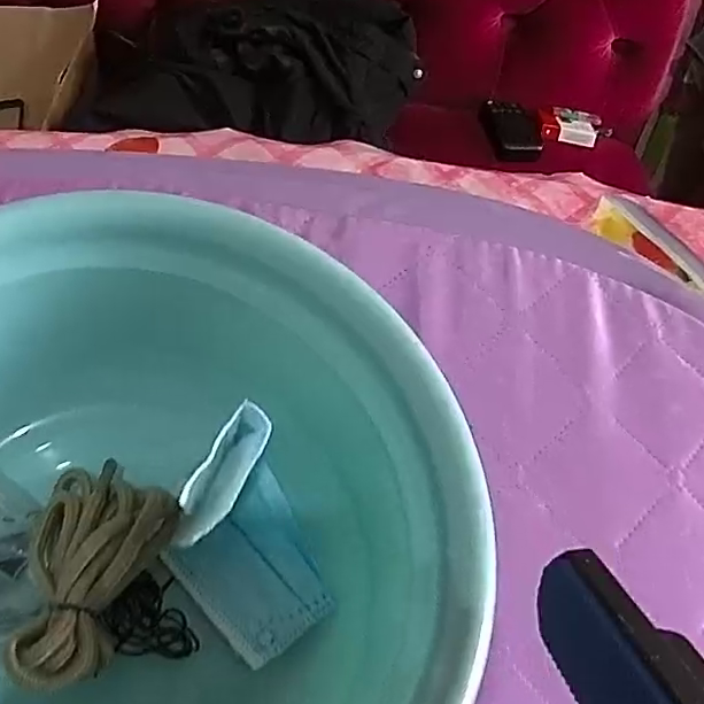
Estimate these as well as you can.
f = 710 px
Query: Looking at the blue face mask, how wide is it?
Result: 5.8cm
